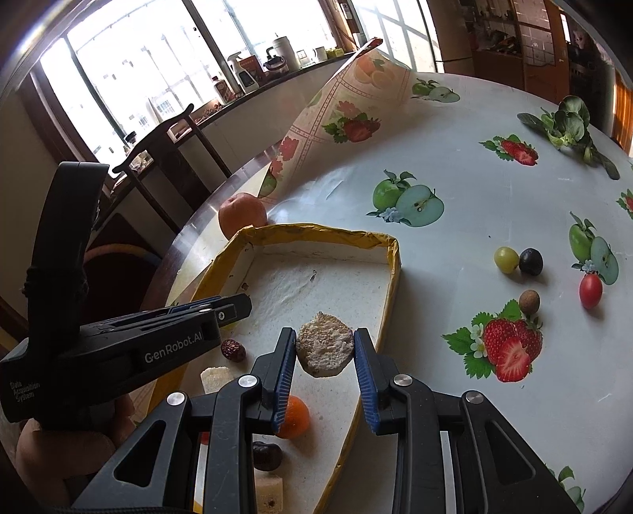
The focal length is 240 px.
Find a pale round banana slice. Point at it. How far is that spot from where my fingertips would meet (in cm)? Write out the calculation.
Where the fingertips would meet: at (324, 338), depth ≈ 12.9 cm
Pale round banana slice: at (325, 347), depth ≈ 11.4 cm
Forward = object depth − fingertip depth = 11.4 − 12.9 = -1.5 cm
Right of the fingertips ≈ 0.0 cm
Down from the fingertips ≈ 0.0 cm
Straight-line distance = √(forward² + right² + down²) = √((-1.5)² + 0.0² + 0.0²) = 1.5 cm
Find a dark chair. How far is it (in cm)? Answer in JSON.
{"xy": [166, 158], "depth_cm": 83.4}
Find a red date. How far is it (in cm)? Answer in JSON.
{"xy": [232, 350], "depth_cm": 21.7}
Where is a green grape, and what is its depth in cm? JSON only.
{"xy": [506, 260], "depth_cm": 17.8}
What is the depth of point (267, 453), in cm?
14.6
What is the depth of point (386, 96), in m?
0.349
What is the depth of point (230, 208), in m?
0.302
